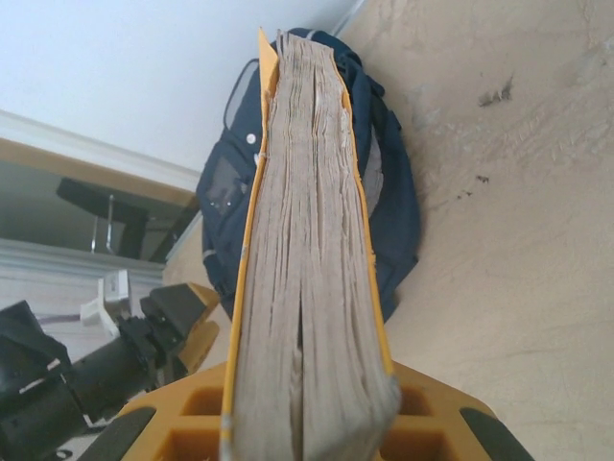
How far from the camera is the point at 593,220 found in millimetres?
251

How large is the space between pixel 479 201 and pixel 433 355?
13.7cm

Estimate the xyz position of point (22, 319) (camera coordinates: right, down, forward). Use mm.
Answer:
(-227, 73, 301)

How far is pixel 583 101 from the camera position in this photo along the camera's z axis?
270 mm

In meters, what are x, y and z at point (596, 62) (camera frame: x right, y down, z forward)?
(0.210, -0.119, 0.270)

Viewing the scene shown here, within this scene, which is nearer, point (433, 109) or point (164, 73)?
point (433, 109)

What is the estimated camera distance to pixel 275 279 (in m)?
0.067

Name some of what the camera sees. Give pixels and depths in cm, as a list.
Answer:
- book (307, 240): 7.2 cm

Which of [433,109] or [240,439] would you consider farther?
[433,109]

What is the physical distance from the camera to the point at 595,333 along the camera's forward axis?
0.237m

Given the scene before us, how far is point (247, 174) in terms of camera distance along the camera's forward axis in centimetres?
53.4

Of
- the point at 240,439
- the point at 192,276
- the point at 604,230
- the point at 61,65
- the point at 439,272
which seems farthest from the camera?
the point at 192,276

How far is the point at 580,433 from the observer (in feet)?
0.762

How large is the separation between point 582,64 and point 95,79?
2.122 feet

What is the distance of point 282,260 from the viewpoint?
0.069 metres

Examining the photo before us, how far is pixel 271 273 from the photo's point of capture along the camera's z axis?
0.223 ft

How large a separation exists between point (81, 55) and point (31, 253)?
462 mm

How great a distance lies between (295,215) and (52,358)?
12.90 inches
